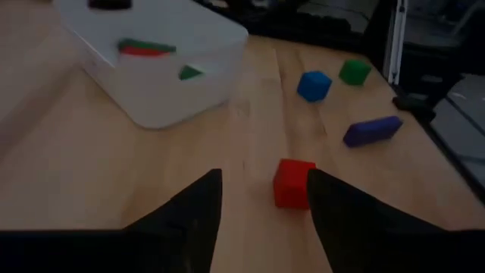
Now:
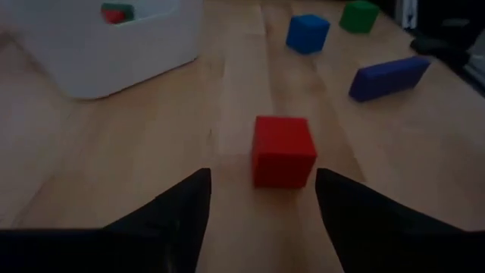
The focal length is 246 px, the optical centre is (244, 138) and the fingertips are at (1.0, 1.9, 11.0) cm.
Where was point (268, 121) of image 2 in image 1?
[289, 162]
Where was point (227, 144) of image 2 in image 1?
[257, 174]
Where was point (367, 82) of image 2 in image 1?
[357, 134]
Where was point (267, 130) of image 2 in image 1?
[287, 169]
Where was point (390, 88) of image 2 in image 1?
[373, 139]
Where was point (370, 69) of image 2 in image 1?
[359, 125]
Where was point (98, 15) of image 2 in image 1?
[174, 75]
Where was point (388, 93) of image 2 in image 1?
[371, 142]
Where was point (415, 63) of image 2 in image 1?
[392, 122]
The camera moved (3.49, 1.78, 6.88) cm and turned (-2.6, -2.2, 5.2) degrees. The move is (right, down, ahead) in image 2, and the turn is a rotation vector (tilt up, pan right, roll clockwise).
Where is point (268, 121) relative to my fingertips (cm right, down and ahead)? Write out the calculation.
In image 1: (289, 162)
Lens distortion: small
Corrected for the turn = (289, 162) rotated by (2.6, 2.2, -5.2) degrees = (300, 146)
Parallax in x = 300 − 268 = 32 px
Pixels from centre = 300 − 244 = 56 px
Depth = (focal length × move right − pixels from centre × move ahead) ÷ parallax = (246 × 3.49 − 56 × 6.88) ÷ 32 = (858.54 − 385.28) ÷ 32 = 473.26 ÷ 32 = 14.8 cm
Right of the camera = (x − centre x) × depth ÷ focal length = (268 − 244) × 14.8 ÷ 246 = 1.4 cm
Down from the camera = (y − centre y) × depth ÷ focal length = (121 − 138) × 14.8 ÷ 246 = -1.0 cm
From the fingertips = (right, down, depth) − fingertips = (1.4, -1.0, 14.8) − (1.0, 1.9, 11.0) = (0.4, -2.9, 3.8) cm
If I closed now, would that point be between the fingertips? no
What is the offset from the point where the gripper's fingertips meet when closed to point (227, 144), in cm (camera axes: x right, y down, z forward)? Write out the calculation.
In image 1: (257, 174)
Lens distortion: small
Corrected for the turn = (257, 174) rotated by (2.6, 2.2, -5.2) degrees = (269, 161)
Parallax in x = 269 − 227 = 42 px
Pixels from centre = 269 − 244 = 25 px
Depth = (focal length × move right − pixels from centre × move ahead) ÷ parallax = (246 × 3.49 − 25 × 6.88) ÷ 42 = (858.54 − 172) ÷ 42 = 686.54 ÷ 42 = 16.3 cm
Right of the camera = (x − centre x) × depth ÷ focal length = (227 − 244) × 16.3 ÷ 246 = -1.1 cm
Down from the camera = (y − centre y) × depth ÷ focal length = (144 − 138) × 16.3 ÷ 246 = 0.4 cm
From the fingertips = (right, down, depth) − fingertips = (-1.1, 0.4, 16.3) − (1.0, 1.9, 11.0) = (-2.1, -1.5, 5.3) cm
If I closed now, would that point be between the fingertips? no
